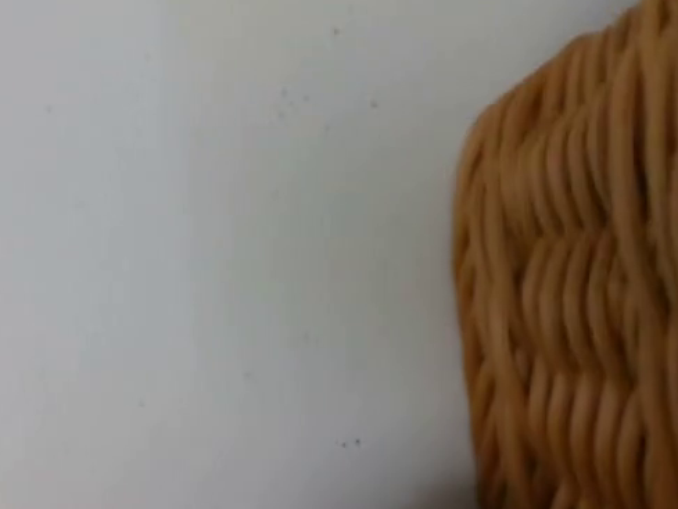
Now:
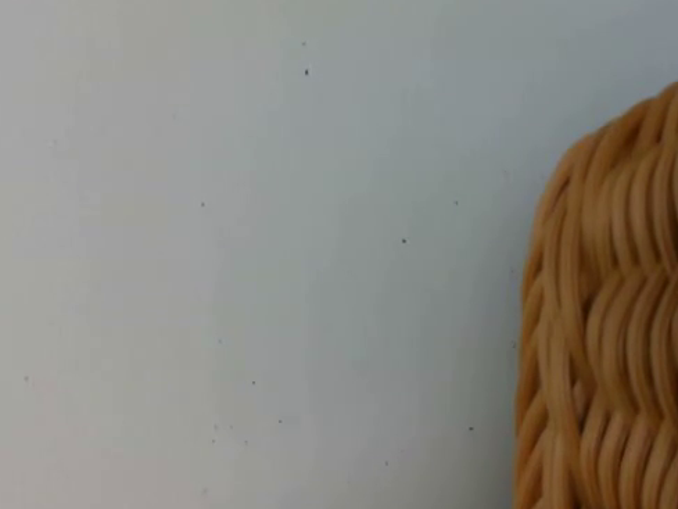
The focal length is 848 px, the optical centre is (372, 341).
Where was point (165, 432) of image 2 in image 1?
[215, 87]
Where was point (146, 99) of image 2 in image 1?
out of view
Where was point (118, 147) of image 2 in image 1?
out of view
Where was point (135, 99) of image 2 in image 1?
out of view
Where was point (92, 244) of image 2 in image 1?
out of view
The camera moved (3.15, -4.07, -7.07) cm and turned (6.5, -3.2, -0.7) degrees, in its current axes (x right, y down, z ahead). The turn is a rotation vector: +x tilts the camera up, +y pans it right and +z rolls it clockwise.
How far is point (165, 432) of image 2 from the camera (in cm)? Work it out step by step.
Match in image 1: (215, 87)
Lens distortion: small
Without the rotation = (215, 87) rotated by (-6.5, 3.2, 0.7) degrees = (270, 189)
Shift in y = 189 − 432 = -243 px
Pixels from centre = 189 − 341 = -152 px
Depth = (focal length × move down − pixels from centre × move ahead) ÷ shift = (848 × (-4.07) − (-152) × (-7.07)) ÷ (-243) = (-3451.36 − 1074.64) ÷ (-243) = -4526 ÷ (-243) = 18.6 cm
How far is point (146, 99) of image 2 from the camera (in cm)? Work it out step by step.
Match in image 1: out of view, so can't triangulate
Depth ≈ 18.4 cm
